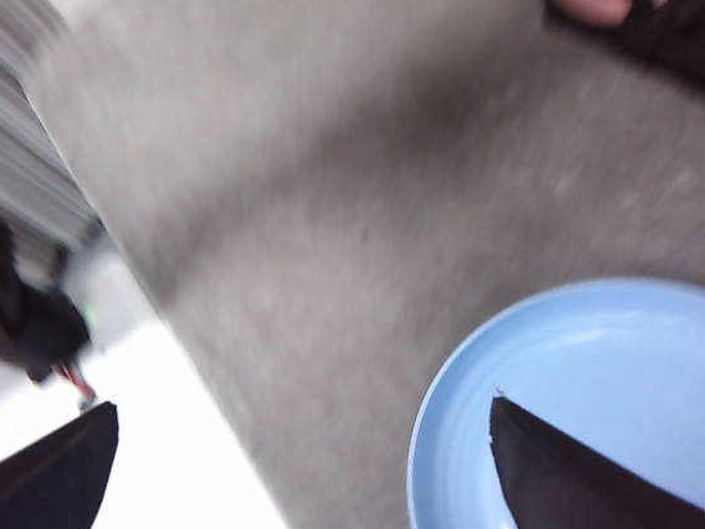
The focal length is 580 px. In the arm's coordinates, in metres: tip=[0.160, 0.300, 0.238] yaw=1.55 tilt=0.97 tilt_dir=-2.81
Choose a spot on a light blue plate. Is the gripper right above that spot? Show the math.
Light blue plate: at (600, 357)
Going straight down, the gripper lands at: (488, 527)
Error right in the image ≈ 0.067 m
Error up in the image ≈ 0.076 m
Image right, in the arm's axes = (cos(yaw), sin(yaw)) = (cos(1.55), sin(1.55)) = (0.021, 1.000)
Image up, in the arm's axes = (-sin(yaw), cos(yaw)) = (-1.000, 0.021)
Move = error right × image right + error up × image up = 0.067 × (0.021, 1.000) + 0.076 × (-1.000, 0.021) = (-0.075, 0.069) m
Target = tip + move = (0.160, 0.300) + (-0.075, 0.069) = (0.085, 0.369) m
Length of the move = √((-0.075)² + 0.069²) = 0.102 m
Lined up (within 0.02 m)? 0.102 ≥ 0.02, so no
